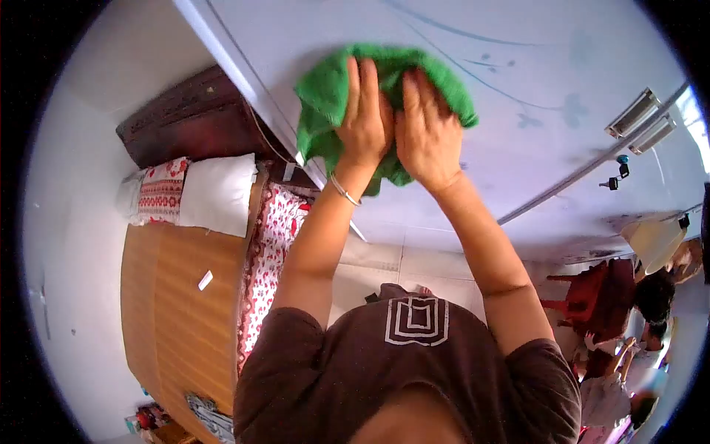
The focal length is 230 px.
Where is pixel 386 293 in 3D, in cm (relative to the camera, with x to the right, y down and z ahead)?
(3.3, 14.5, 54.0)

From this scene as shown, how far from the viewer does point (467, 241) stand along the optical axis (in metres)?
0.29

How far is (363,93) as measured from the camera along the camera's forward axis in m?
0.20

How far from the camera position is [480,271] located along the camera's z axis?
29.9 centimetres

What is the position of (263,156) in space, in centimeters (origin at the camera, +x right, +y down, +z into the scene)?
(-58.8, -41.7, 107.5)

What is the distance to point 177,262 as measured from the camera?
1.12 metres

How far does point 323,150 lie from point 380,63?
0.613 feet

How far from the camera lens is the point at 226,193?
1.06 m

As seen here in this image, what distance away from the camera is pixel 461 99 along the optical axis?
0.18m

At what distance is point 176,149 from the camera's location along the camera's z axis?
108.0 cm

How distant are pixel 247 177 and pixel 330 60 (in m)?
1.10

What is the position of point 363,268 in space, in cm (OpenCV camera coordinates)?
(-6.3, 23.6, 153.9)

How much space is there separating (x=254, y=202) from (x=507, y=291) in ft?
3.80

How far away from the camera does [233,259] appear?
3.452 feet

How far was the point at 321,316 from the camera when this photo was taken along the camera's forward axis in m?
0.32

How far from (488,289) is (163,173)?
6.446ft
